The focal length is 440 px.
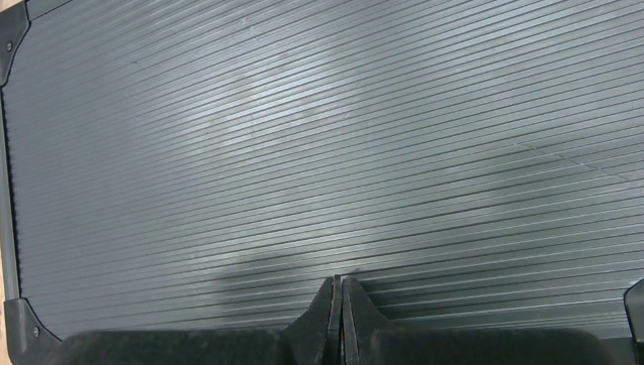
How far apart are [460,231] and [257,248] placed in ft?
0.253

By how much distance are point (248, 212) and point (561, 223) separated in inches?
4.36

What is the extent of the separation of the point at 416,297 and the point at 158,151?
125 millimetres

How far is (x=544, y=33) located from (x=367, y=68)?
58 millimetres

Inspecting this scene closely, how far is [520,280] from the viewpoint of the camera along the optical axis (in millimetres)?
130

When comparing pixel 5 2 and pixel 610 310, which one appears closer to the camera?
pixel 610 310

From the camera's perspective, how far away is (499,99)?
0.440ft

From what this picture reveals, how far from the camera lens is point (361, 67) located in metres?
0.155

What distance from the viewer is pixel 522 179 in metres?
0.130

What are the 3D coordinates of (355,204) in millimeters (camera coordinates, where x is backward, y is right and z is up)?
(-154, 12, -8)

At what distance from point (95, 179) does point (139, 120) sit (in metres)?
0.038

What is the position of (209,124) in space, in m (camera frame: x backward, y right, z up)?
(-0.183, -0.046, 0.024)

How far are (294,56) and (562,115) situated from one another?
0.315ft

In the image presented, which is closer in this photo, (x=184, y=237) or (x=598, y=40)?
(x=598, y=40)

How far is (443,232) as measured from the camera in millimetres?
141

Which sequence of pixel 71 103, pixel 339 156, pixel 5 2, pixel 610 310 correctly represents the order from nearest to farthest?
pixel 610 310
pixel 339 156
pixel 71 103
pixel 5 2

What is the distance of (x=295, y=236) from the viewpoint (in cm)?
16.4

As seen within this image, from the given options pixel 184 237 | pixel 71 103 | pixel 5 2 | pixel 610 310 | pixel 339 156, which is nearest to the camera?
pixel 610 310

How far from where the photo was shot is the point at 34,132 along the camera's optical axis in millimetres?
231

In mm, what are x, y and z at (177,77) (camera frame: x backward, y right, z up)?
(-191, -62, 45)

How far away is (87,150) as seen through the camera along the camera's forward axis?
8.42 inches

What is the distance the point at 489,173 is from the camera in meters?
0.135
